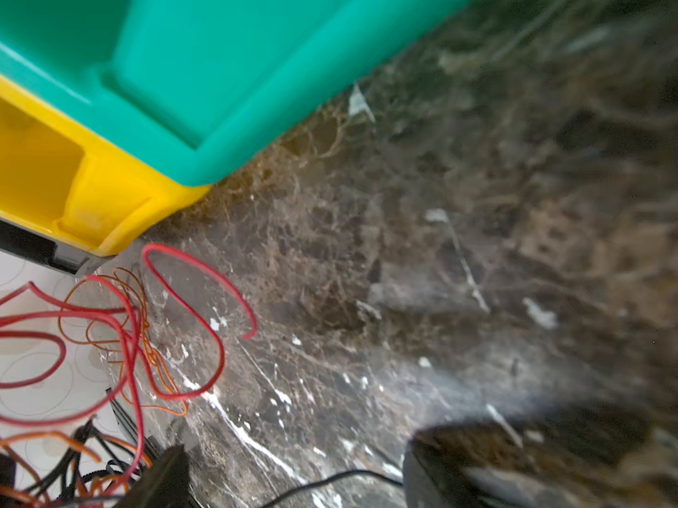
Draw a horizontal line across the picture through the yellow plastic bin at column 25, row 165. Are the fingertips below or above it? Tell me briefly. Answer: The fingertips appear below the yellow plastic bin at column 25, row 165 in the picture.
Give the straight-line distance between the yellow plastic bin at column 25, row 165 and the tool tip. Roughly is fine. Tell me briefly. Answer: About 6 in from the yellow plastic bin.
